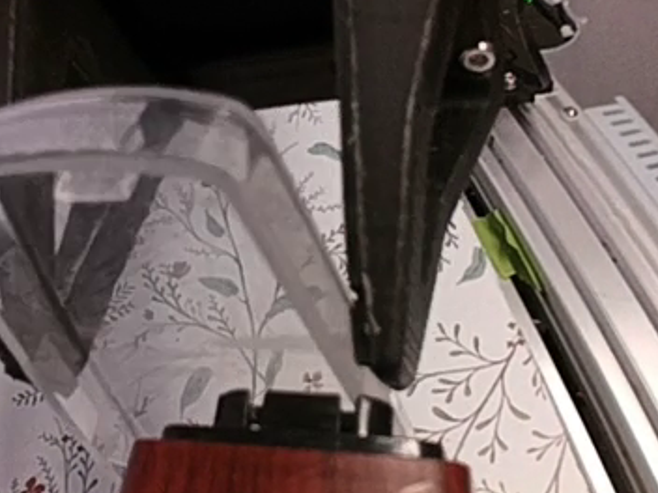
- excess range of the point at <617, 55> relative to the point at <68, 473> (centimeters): 18.1
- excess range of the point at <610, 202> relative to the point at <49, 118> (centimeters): 28.0
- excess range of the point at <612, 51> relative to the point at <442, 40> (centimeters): 36.7
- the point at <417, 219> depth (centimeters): 8.0
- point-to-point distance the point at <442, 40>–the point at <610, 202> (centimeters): 30.3
